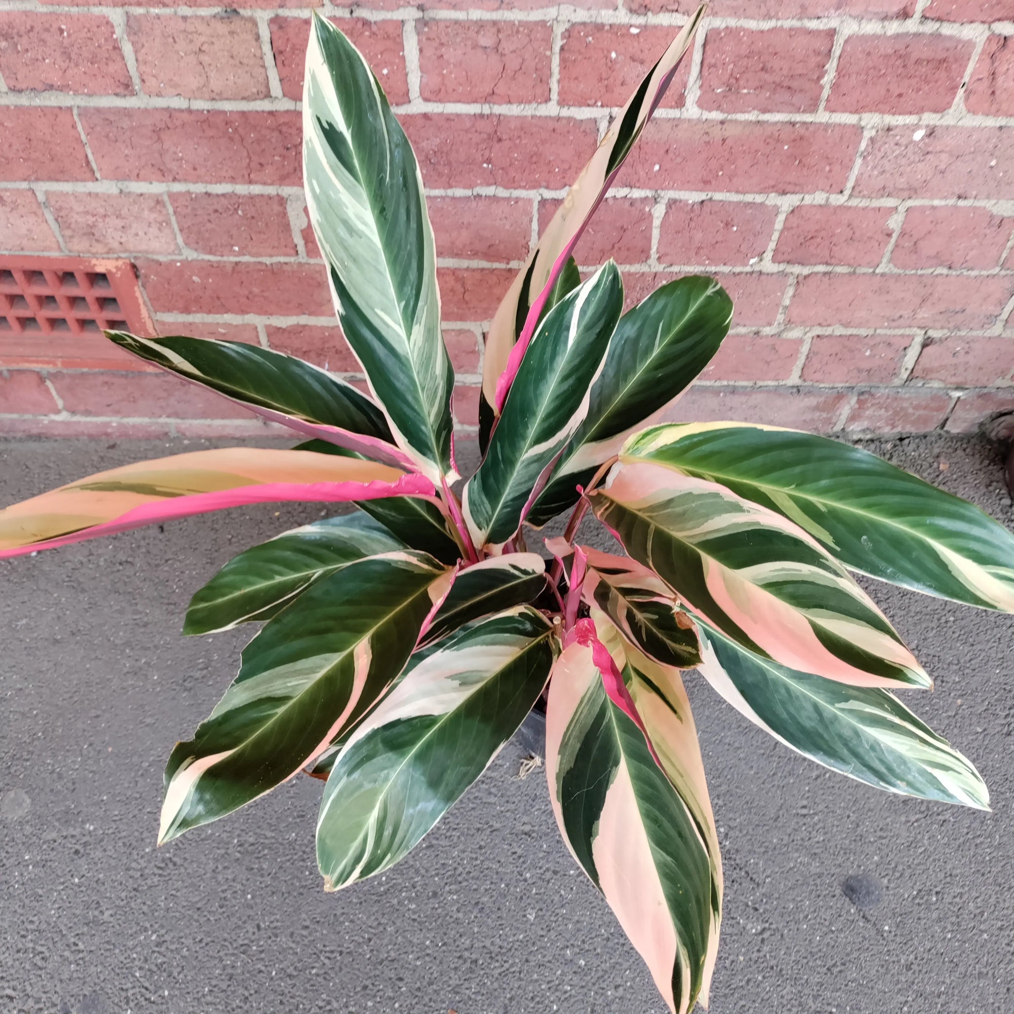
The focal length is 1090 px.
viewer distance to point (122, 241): 99.7cm
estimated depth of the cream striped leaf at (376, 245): 68.9cm
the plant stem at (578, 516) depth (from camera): 79.8cm
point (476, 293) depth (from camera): 104.1cm
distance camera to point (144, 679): 103.7cm
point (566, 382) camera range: 69.5cm
